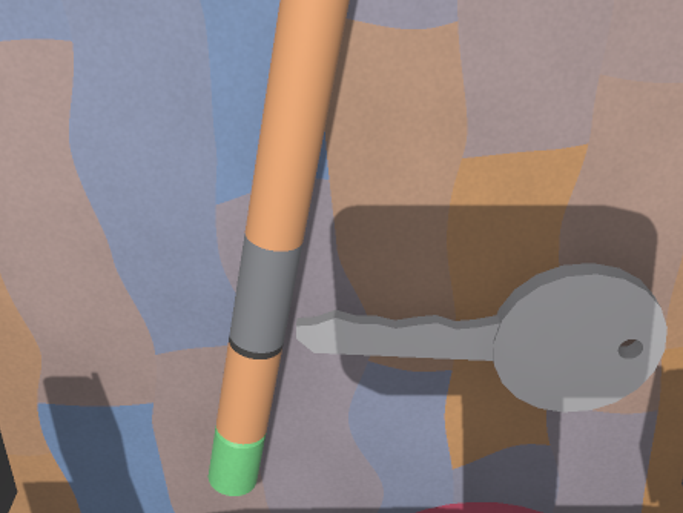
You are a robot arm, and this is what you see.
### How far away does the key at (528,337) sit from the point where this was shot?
About 13.7 cm.

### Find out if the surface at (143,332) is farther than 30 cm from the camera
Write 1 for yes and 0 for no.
0

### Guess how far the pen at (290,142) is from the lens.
About 11.4 cm.

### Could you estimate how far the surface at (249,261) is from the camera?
About 12.6 cm.

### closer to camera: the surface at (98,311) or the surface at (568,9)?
The surface at (568,9).

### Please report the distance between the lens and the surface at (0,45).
About 11.7 cm.

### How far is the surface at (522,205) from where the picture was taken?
About 12.9 cm.

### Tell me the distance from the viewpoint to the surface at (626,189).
About 12.7 cm.

